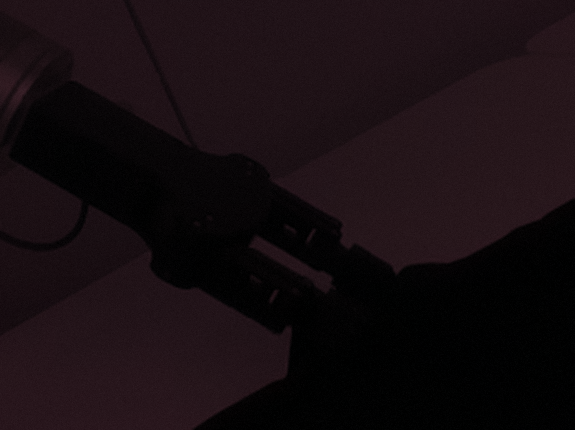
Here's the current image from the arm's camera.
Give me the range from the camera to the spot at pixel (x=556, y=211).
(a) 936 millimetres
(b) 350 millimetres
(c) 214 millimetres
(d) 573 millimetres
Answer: (d)
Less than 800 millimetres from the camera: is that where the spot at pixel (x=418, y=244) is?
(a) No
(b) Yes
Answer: (b)
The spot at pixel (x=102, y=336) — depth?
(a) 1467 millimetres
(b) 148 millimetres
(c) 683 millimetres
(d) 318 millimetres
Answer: (c)
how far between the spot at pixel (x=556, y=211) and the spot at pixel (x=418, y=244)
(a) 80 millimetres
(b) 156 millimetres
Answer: (a)
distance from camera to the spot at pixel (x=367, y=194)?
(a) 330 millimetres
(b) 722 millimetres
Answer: (b)
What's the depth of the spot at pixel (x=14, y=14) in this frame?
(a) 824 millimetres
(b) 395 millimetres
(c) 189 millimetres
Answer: (a)
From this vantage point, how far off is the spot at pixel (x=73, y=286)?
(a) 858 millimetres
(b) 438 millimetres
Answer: (a)
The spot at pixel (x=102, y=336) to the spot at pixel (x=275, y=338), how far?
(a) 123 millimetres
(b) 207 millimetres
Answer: (a)
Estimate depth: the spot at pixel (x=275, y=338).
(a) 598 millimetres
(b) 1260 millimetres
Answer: (a)
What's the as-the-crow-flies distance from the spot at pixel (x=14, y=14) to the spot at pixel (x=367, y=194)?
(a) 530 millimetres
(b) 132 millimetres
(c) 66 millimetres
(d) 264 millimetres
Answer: (d)
